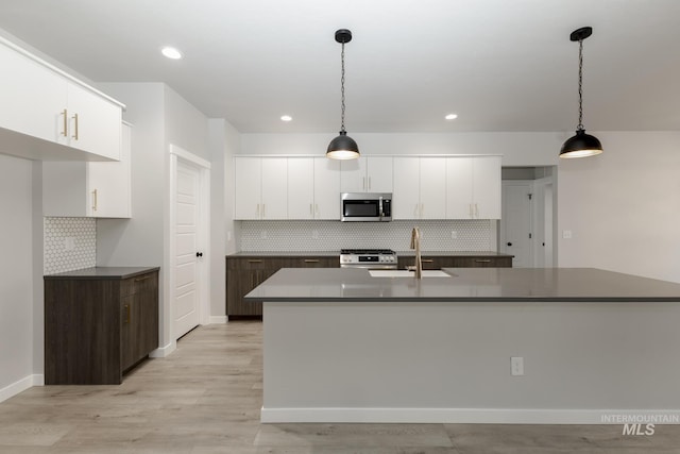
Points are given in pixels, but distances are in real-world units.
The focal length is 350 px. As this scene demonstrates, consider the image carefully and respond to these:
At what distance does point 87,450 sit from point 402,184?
4.17 meters

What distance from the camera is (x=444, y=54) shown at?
2.86 meters

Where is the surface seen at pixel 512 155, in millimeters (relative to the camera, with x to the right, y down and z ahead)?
(2543, -1048, 5180)

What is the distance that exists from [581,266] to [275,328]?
493cm

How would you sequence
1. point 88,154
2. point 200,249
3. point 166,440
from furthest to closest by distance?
point 200,249
point 88,154
point 166,440

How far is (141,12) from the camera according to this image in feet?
7.55

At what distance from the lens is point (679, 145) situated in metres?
5.14

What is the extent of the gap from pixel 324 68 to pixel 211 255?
2753 millimetres

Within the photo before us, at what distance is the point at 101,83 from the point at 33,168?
1.07 m

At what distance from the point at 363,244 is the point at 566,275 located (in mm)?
2905

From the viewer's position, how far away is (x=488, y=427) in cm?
217

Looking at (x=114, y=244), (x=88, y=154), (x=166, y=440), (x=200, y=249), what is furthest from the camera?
(x=200, y=249)

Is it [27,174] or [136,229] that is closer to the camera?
[27,174]

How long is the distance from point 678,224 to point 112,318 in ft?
23.7

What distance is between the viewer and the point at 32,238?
278 centimetres

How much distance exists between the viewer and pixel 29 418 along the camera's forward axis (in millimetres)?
2318

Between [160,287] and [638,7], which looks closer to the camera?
[638,7]

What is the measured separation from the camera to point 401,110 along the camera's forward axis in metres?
4.20

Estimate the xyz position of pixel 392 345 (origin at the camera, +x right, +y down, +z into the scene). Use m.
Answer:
(0.33, 0.75, 2.24)

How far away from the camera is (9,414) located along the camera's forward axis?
2.37 meters

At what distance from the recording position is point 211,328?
14.5 feet

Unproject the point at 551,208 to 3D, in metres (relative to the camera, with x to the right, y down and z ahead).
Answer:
(3.41, -0.29, 5.66)

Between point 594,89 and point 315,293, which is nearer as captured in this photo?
point 315,293
